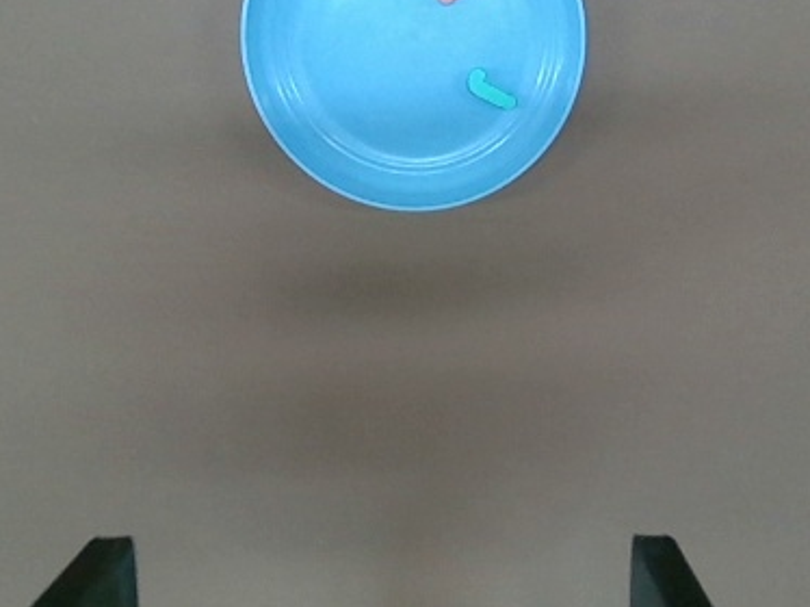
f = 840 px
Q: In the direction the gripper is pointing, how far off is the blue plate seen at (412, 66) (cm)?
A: 35.5 cm.
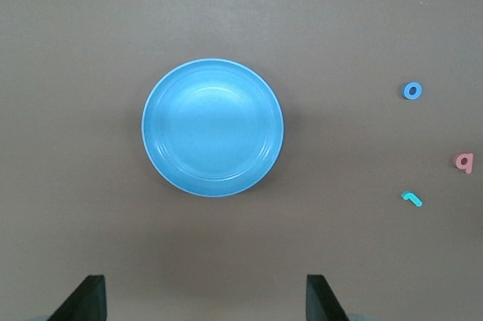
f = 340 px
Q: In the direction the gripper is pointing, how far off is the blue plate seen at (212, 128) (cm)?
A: 33.9 cm.
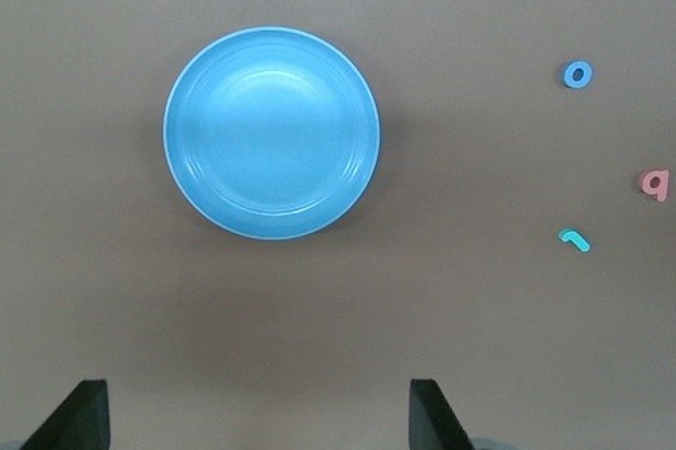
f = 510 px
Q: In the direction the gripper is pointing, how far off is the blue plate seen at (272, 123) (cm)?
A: 33.0 cm.
